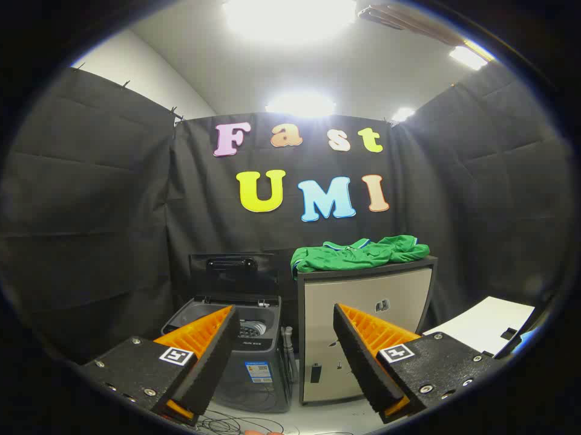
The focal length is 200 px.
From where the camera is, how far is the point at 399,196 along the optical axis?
1306mm

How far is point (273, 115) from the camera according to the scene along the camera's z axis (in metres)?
1.36

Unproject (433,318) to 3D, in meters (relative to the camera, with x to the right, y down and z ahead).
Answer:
(0.915, 0.724, 0.847)

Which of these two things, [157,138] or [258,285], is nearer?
[258,285]

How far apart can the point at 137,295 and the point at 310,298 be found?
2.875 ft

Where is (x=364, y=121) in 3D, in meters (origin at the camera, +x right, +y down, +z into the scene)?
(0.640, -0.960, 1.445)

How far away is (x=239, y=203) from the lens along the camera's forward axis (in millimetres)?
1254

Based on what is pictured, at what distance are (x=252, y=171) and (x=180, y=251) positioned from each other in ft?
2.46

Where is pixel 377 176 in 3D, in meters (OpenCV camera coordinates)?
(0.641, -0.357, 1.342)

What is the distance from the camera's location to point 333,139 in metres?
1.40

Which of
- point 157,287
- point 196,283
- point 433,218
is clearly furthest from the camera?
point 433,218

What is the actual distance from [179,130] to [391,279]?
1.50 metres

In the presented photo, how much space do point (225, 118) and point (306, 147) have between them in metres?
0.67

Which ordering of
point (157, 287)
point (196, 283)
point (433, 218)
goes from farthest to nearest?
point (433, 218)
point (157, 287)
point (196, 283)

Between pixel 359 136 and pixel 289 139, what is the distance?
57.1 cm

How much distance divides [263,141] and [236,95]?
1.33 m

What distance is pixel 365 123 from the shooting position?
1.44 m

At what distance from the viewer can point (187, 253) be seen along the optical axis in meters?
1.06

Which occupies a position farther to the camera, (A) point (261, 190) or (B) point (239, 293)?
(A) point (261, 190)

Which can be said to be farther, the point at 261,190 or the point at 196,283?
the point at 261,190

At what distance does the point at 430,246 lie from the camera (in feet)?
3.40

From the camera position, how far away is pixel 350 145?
139.9 cm

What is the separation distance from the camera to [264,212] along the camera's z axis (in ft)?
4.21
